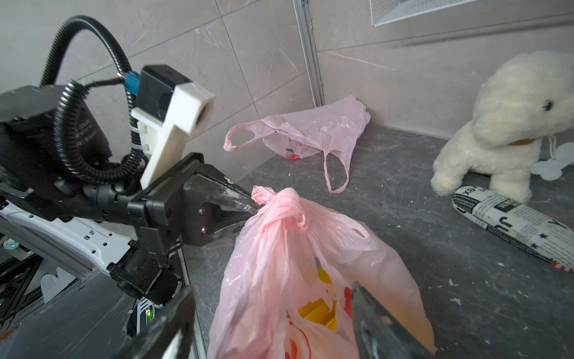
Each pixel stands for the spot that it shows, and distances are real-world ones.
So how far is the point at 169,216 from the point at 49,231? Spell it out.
Three hundred forty-seven millimetres.
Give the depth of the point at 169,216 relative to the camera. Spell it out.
One hundred sixty-one millimetres.
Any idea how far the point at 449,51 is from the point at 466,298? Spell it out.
Four hundred seventy-seven millimetres.
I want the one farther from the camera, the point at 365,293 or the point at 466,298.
The point at 466,298.
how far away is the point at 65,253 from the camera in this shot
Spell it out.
Five hundred eighty-five millimetres.
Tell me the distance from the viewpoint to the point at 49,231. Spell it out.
Three hundred thirty-six millimetres.
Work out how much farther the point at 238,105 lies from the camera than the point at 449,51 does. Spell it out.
Two hundred sixty-three millimetres.
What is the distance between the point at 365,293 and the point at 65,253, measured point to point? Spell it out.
Eight hundred thirty-seven millimetres.
